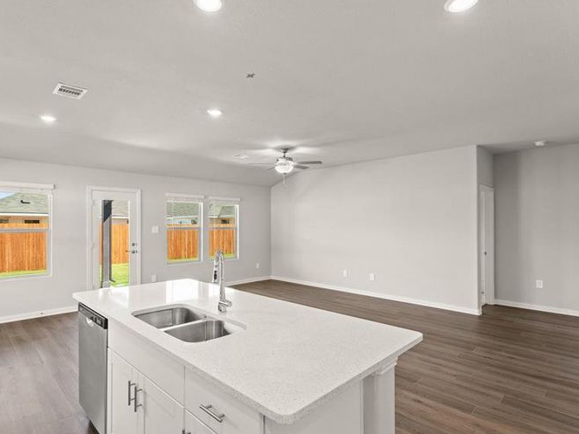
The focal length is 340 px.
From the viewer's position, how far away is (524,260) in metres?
5.87

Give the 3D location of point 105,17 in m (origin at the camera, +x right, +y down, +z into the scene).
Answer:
(-1.03, -1.12, 1.78)

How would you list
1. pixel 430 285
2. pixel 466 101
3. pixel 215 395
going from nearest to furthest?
pixel 215 395 → pixel 466 101 → pixel 430 285

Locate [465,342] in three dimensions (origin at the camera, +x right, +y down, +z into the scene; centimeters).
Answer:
(197, 145, 412)

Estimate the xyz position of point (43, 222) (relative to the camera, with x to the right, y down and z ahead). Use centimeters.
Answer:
(-378, 8, 471)

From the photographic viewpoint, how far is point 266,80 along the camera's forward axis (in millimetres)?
2782

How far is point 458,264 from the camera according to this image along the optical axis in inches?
219

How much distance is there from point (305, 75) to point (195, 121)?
5.24ft

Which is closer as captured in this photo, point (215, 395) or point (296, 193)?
point (215, 395)

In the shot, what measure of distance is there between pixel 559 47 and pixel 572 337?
3572mm

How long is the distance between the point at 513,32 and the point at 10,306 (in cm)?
624

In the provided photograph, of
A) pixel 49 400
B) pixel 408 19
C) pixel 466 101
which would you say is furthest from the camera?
pixel 466 101

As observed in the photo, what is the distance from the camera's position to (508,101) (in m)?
3.58

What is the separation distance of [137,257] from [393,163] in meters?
4.91

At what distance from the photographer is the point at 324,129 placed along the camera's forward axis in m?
4.32

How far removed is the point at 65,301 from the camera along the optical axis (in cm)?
488

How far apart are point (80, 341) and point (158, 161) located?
3.86 meters

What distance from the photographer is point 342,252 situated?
6997 millimetres

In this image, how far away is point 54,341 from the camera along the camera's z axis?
364 cm

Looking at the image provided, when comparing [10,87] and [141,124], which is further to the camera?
[141,124]

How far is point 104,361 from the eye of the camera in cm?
195

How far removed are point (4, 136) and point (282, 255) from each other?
580 cm

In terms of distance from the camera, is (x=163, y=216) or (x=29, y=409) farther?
(x=163, y=216)
